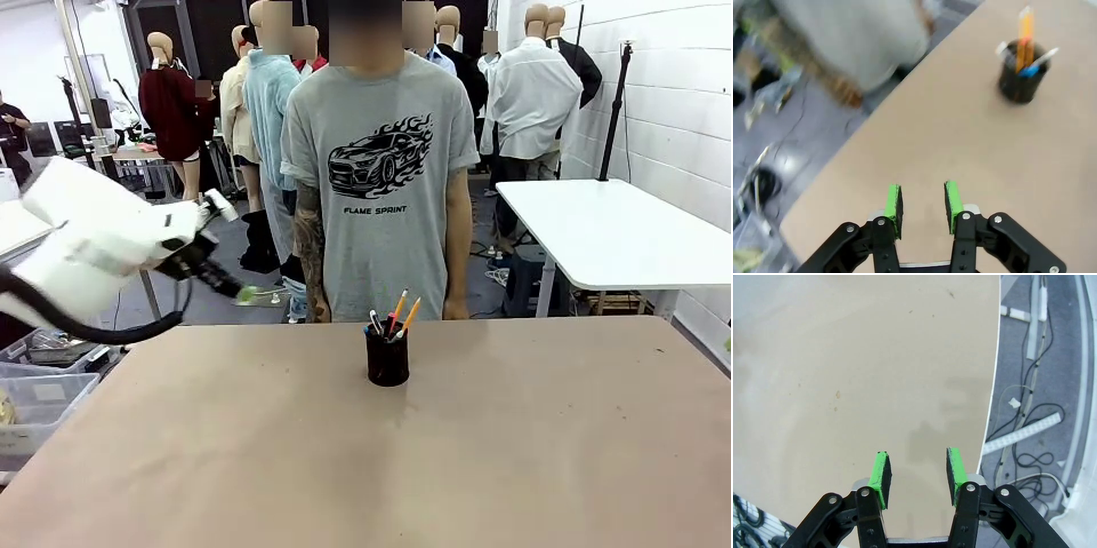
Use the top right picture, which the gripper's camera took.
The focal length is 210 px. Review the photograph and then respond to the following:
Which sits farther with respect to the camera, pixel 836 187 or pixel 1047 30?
pixel 1047 30

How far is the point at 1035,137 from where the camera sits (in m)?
0.332

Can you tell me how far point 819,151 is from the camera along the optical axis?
1439 millimetres

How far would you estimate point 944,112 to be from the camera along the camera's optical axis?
0.382m

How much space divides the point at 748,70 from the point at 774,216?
1262 mm

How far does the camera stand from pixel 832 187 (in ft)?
1.231

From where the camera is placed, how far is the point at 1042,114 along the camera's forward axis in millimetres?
343

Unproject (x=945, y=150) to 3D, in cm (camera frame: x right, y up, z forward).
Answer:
(5.3, -1.9, 35.8)

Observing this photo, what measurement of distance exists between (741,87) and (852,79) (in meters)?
2.219

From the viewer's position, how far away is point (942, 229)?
1.034ft

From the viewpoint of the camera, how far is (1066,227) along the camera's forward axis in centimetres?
26.8

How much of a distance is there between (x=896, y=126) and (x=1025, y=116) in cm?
24.8

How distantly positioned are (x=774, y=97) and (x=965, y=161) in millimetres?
1942

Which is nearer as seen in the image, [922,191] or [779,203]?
[922,191]

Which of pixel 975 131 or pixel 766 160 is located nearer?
pixel 975 131

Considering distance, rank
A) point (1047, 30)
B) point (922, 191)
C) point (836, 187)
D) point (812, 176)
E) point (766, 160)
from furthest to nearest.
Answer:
point (766, 160) > point (812, 176) > point (1047, 30) > point (836, 187) > point (922, 191)

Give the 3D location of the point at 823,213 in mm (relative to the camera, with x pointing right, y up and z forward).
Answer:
(-179, -146, 362)

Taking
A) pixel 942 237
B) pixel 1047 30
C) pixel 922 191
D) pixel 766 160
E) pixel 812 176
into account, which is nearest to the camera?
pixel 942 237

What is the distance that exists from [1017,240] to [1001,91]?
1.108 feet

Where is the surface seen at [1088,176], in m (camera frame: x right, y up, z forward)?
(0.327, -0.069, 0.284)

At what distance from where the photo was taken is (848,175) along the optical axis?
1.237 feet

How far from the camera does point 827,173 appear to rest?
0.387 metres

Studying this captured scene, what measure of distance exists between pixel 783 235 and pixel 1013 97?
0.562m
